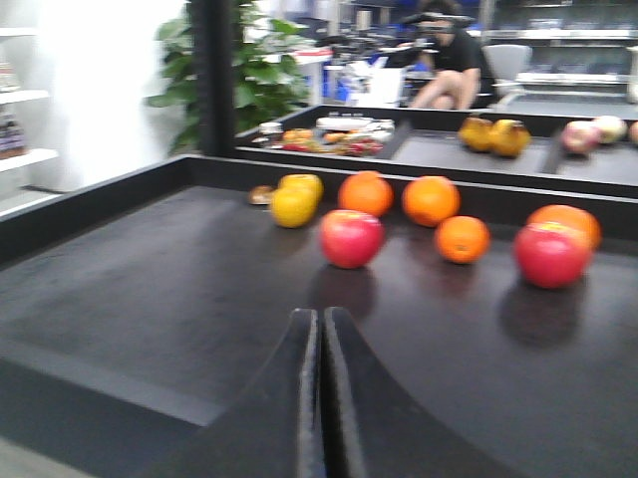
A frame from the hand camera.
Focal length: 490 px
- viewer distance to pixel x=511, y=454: 0.44 meters
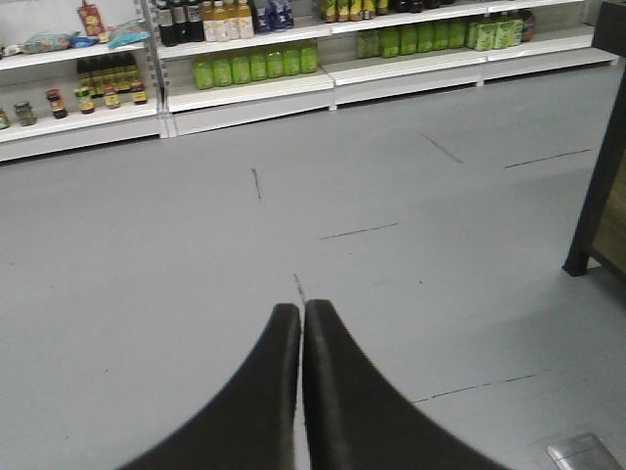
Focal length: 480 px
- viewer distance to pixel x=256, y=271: 1.55 meters
